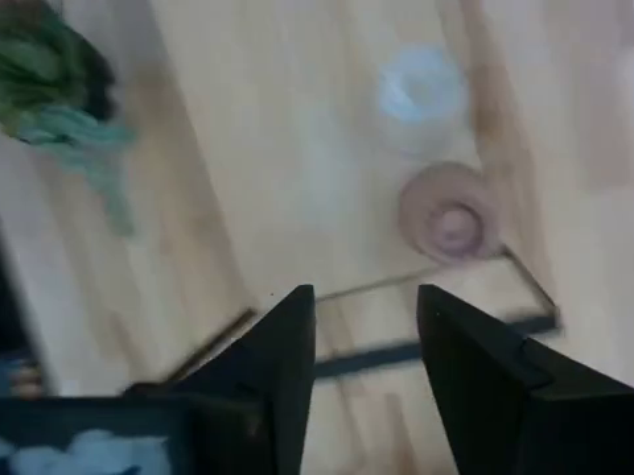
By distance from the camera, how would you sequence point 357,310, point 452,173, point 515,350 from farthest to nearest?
point 357,310
point 452,173
point 515,350

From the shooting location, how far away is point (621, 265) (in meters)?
0.32

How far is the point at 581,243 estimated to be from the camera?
323 mm

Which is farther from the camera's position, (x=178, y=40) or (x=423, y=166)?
(x=178, y=40)

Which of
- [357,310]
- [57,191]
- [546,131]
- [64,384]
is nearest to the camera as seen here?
[546,131]

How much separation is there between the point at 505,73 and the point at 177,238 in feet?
1.02

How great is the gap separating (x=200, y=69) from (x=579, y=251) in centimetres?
32.4

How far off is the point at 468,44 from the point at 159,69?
0.26 meters

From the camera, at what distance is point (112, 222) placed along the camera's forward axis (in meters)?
0.42

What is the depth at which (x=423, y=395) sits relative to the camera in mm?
372

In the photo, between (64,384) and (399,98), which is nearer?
(399,98)

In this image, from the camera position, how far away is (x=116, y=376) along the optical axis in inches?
17.64

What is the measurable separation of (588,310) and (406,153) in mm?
192

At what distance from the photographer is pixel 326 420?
39.8 centimetres

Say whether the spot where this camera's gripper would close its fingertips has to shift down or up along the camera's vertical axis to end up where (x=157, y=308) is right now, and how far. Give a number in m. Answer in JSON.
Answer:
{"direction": "down", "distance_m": 0.050}

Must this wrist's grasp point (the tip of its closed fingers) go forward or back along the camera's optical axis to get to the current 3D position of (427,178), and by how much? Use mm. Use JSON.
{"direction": "forward", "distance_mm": 187}

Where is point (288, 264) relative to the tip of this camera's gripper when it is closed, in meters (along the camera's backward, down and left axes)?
(-0.230, 0.002, 0.037)

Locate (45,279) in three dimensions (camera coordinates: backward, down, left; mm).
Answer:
(-450, 43, 279)

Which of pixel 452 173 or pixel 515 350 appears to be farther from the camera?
pixel 452 173

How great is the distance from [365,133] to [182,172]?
0.18 metres

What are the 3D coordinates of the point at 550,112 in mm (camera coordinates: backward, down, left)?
(-316, -94, -175)

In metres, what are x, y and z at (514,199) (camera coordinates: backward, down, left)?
(-0.331, -0.030, -0.155)

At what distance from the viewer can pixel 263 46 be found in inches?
12.48

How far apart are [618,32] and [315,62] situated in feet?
0.72

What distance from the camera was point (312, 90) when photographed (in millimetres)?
313

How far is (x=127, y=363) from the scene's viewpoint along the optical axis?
1.450ft

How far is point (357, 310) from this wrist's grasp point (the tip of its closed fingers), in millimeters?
272
